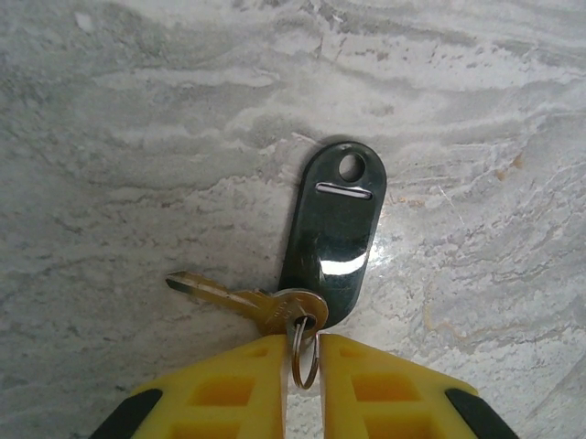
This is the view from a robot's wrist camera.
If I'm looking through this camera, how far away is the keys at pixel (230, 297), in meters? 0.083 meters
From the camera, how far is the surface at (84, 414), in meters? 0.079 meters
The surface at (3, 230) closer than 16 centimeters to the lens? yes
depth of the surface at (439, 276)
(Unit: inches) 4.3 inches
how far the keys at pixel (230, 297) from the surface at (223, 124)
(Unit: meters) 0.039 meters
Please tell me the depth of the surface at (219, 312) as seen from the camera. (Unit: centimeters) 8.5 centimeters
